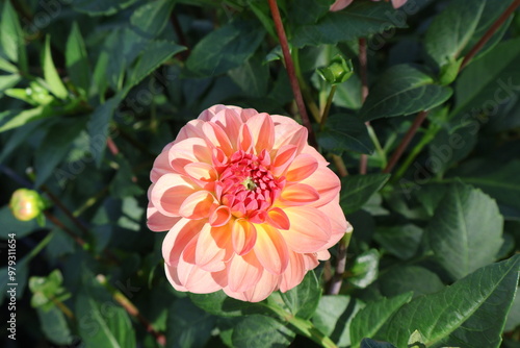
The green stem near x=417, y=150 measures 5 millimetres across.
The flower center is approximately 30 millimetres in width.
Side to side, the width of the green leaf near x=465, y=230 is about 41 millimetres.
